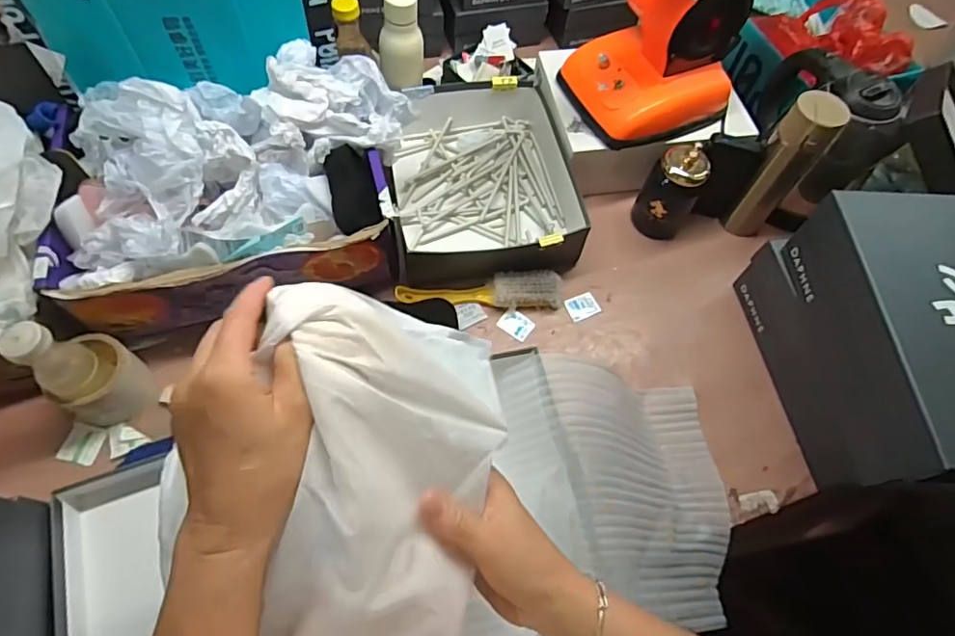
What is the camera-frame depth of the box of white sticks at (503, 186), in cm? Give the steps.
Edge pixels: (480, 84), (480, 285)
Actual span parallel to the image plane ≈ 30.8 cm
Span in pixels = 285 − 84 = 201 px
Focal length ≈ 550 px
Depth = focal length × actual span / span in pixels = 550 × 30.8 / 201 = 84.3 cm
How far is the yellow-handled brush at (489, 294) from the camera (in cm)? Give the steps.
Edge pixels: (395, 289), (561, 289)
Actual span parallel to the image plane ≈ 23.5 cm
Span in pixels = 561 − 395 = 166 px
Depth = focal length × actual span / span in pixels = 550 × 23.5 / 166 = 77.9 cm
